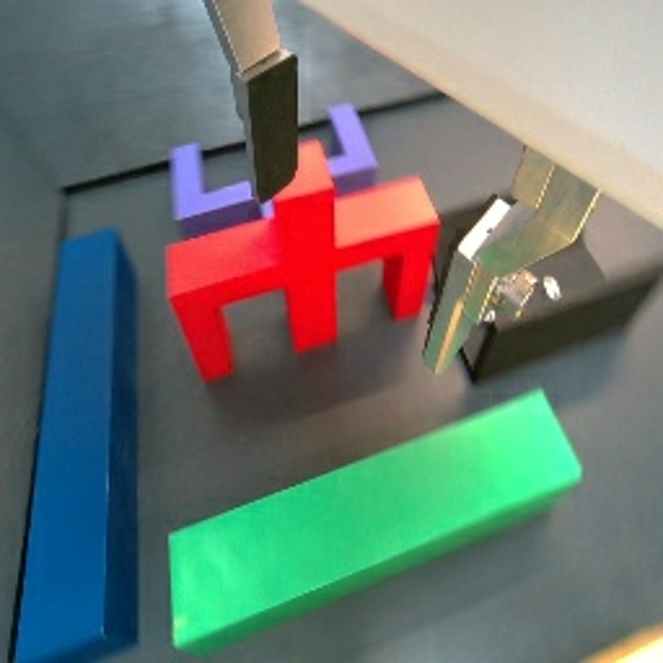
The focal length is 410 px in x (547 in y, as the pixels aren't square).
<question>depth from camera for the spot at (366, 84)
Use m.</question>
<answer>0.382 m</answer>
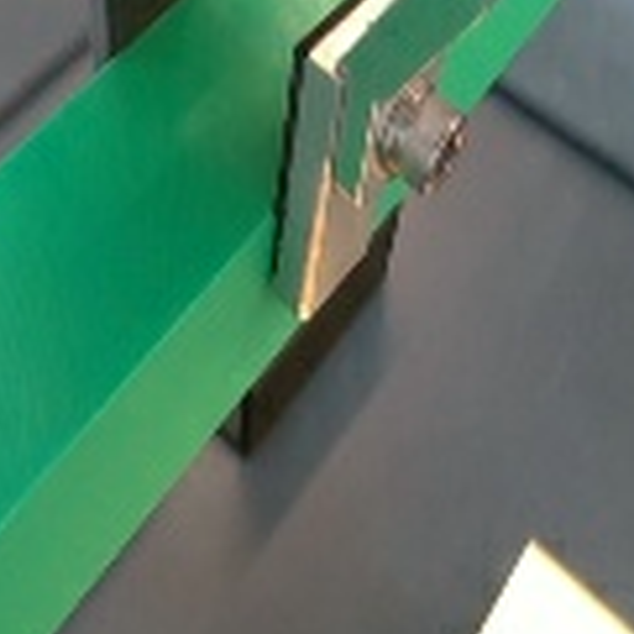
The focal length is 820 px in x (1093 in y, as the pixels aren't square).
<question>depth from camera for the spot at (495, 385)
Use m.</question>
<answer>0.447 m</answer>
